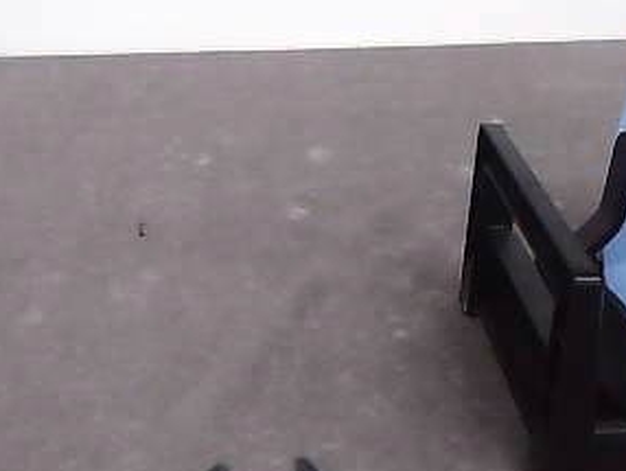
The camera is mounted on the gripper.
The depth of pixel (x=537, y=437) is 322 mm.
The actual distance between pixel (x=180, y=73) and pixel (x=244, y=191) is close to 199 mm.
Pixel (x=581, y=191) and pixel (x=335, y=307) are 175 mm apart.
